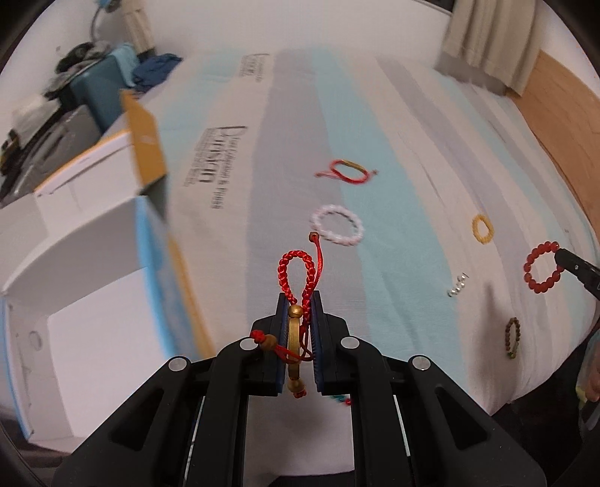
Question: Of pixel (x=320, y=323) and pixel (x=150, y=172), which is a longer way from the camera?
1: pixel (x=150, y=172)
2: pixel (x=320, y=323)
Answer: 1

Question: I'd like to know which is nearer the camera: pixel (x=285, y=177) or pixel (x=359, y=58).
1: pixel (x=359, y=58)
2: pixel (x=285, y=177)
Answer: 2

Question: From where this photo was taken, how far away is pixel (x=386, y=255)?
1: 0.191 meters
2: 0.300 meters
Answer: 2

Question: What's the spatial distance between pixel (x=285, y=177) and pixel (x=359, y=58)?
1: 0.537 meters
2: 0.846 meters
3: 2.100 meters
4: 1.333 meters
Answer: 2

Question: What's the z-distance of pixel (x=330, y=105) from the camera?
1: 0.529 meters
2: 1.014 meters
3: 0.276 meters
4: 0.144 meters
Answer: 1

